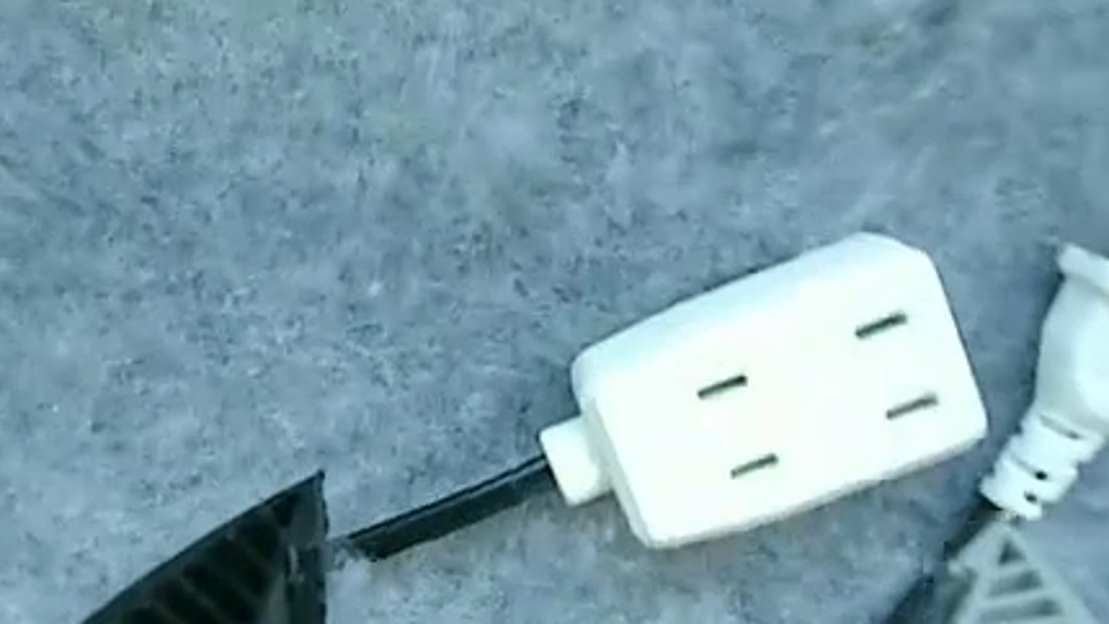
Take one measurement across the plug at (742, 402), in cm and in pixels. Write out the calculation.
Real size ≈ 5.6 cm
Edges: (554, 471), (954, 327)
Apparent size = √((954 − 554)² + (471 − 327)²) = 425 px
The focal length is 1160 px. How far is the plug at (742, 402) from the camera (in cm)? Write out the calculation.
Distance from the camera = focal length × real size ÷ apparent size = 1160 × 5.6 ÷ 425 = 15.3 cm
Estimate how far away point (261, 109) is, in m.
0.173
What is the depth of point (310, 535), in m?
0.123
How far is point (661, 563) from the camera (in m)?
0.181
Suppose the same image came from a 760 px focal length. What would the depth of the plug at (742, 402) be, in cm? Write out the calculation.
Distance from the camera = focal length × real size ÷ apparent size = 760 × 5.6 ÷ 425 = 10.0 cm
